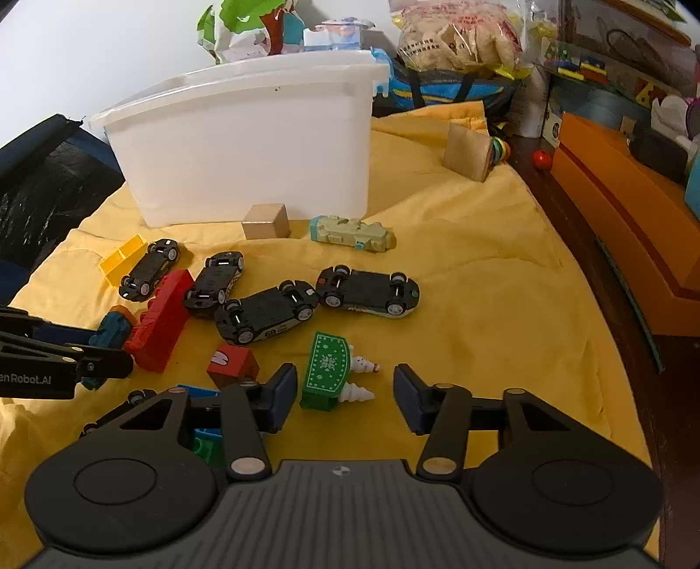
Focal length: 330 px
<question>Give me the depth of the orange box. I need it in mm.</question>
<answer>239 mm</answer>
<question>How broad is the green patterned toy block (mm)?</question>
<answer>20 mm</answer>
<question>What's the physical length of the green patterned toy block (mm)?</question>
<answer>39 mm</answer>
<question>If I'm looking through this camera, how far away is the wooden wedge (mm)?</question>
<answer>342 mm</answer>
<question>Report the point-to-point distance between the green patterned toy block at (325,370) and the orange box at (621,210). I need it in mm.</question>
<answer>330 mm</answer>
